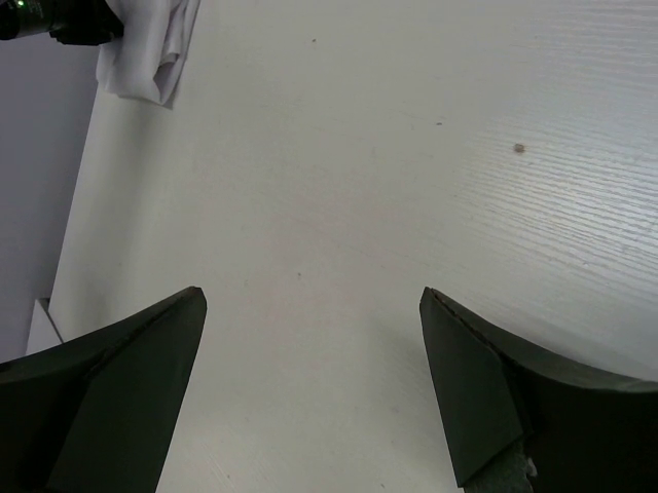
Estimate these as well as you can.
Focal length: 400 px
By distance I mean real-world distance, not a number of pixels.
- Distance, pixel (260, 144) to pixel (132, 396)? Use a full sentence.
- Taking depth into account, pixel (260, 144) and pixel (132, 396) are 31.6 centimeters apart.
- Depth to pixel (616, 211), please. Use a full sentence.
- Along the camera's viewing axis, pixel (616, 211) is 19.6 centimeters out.
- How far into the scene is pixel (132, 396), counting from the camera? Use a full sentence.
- Pixel (132, 396) lies at roughly 9.5 centimeters from the camera.
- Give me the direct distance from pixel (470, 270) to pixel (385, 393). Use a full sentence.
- Pixel (470, 270) and pixel (385, 393) are 10.2 centimeters apart.
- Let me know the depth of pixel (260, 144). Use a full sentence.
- Relative to the camera, pixel (260, 144) sits at a depth of 38.0 centimeters.
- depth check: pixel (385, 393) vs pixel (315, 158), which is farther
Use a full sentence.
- Of pixel (385, 393) and pixel (315, 158), the one with the larger depth is pixel (315, 158).
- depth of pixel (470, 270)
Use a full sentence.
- Pixel (470, 270) has a depth from the camera of 24.2 centimeters.
